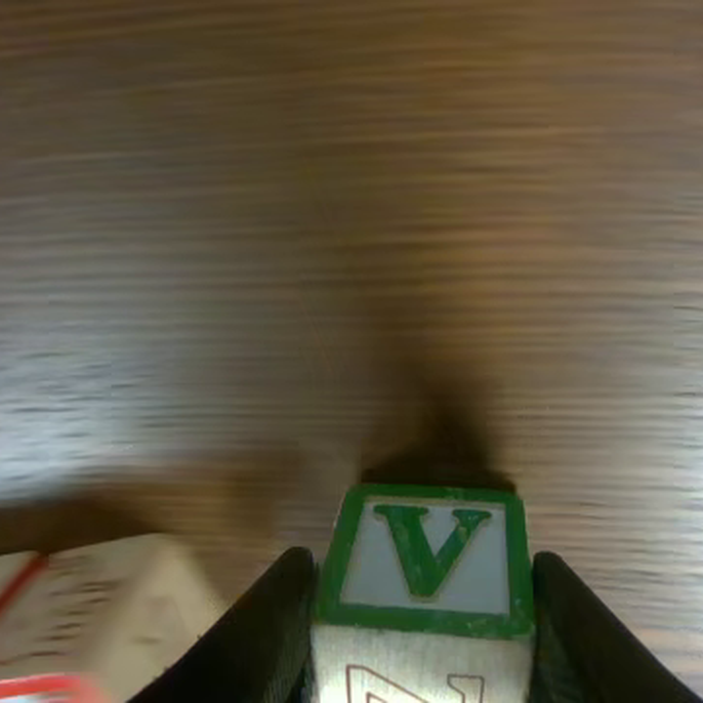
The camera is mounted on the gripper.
Q1. If the photo were cut along a vertical line running between the pale block located at (420,633) and the red-and-white block located at (118,606), which piece would hold the red-and-white block located at (118,606), the left or right one?
A1. left

Q2. Splitting the image down the middle, would the right piece hold more or less of the red-and-white block located at (118,606) than the left piece?
A2. less

